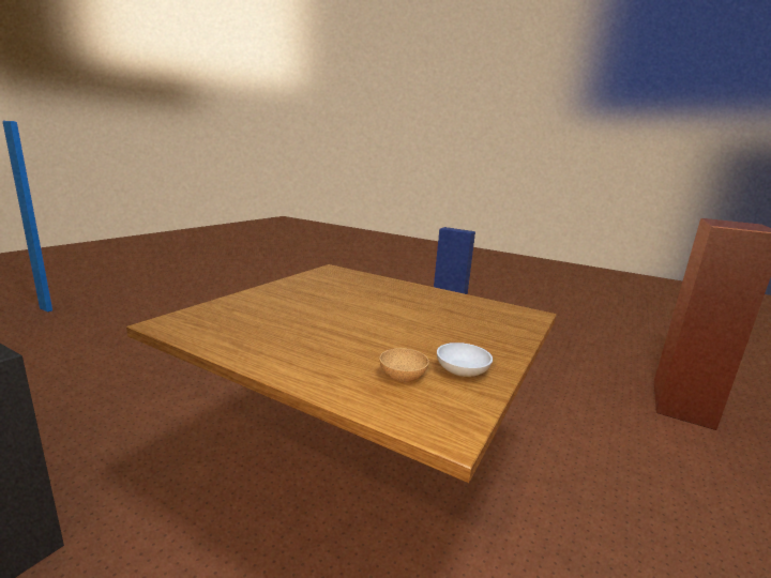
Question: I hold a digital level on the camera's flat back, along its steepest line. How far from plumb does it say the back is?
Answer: 18 deg

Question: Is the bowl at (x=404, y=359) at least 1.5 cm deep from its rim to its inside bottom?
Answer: yes

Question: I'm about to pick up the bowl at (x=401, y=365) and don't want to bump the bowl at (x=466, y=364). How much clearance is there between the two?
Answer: 2.5 cm

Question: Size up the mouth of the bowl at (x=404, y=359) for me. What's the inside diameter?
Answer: 10.1 cm

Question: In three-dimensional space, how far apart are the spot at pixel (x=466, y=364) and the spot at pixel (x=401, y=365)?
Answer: 15.1 cm

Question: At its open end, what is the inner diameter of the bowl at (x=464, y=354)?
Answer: 11.4 cm

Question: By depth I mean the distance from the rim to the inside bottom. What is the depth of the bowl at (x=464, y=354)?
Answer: 3.2 cm

